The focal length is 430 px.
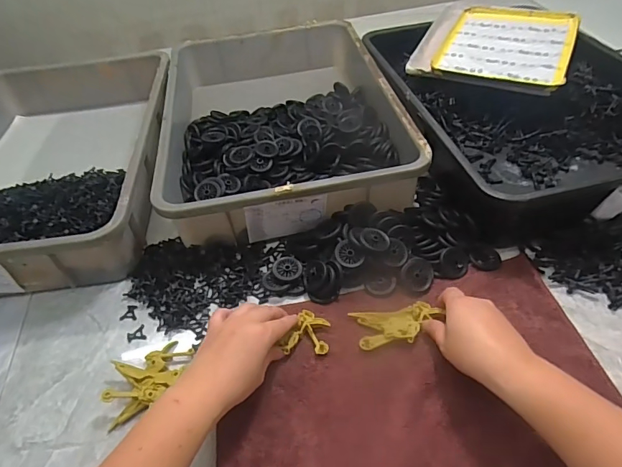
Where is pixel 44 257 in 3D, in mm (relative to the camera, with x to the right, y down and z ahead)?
(-322, 29, 524)

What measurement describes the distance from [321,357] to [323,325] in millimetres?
37

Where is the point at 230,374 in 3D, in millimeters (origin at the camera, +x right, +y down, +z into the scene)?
(-71, 123, 380)

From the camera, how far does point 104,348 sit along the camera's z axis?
509mm

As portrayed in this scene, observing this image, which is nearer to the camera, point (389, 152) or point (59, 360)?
point (59, 360)

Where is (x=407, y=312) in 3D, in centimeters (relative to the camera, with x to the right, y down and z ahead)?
(10.9, 8.9, 48.9)

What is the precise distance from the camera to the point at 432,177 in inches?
26.58

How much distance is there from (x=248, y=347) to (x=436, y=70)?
0.560m

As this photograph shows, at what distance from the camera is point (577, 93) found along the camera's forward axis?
701mm

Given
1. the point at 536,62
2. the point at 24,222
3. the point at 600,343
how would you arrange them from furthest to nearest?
the point at 536,62 > the point at 24,222 > the point at 600,343

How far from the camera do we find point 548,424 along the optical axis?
0.327m

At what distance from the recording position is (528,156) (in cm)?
68.0

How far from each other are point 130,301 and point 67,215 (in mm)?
195

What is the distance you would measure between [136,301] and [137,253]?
7.1 cm

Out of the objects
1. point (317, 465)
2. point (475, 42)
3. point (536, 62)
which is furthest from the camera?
point (475, 42)

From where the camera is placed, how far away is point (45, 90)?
890 mm

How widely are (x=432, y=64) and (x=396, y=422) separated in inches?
22.60

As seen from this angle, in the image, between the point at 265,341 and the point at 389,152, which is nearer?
the point at 265,341

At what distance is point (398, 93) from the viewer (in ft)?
2.204

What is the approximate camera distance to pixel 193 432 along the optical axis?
35.1 cm

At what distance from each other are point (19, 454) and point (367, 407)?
0.351m

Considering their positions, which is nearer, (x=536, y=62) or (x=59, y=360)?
(x=59, y=360)

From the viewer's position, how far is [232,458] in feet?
1.328
